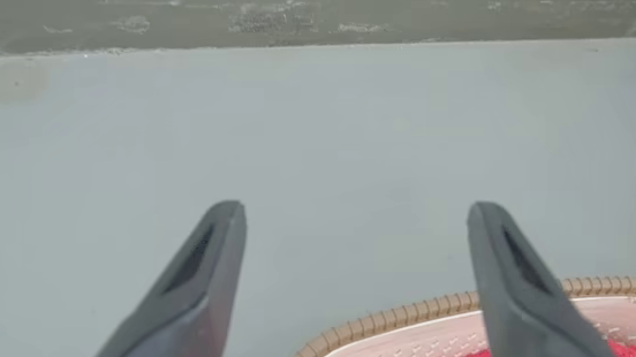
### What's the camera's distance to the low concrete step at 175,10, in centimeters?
52.9 centimeters.

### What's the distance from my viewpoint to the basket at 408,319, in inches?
11.8 inches.

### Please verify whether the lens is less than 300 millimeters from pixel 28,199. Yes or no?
No.

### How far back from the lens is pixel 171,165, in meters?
0.492 meters.

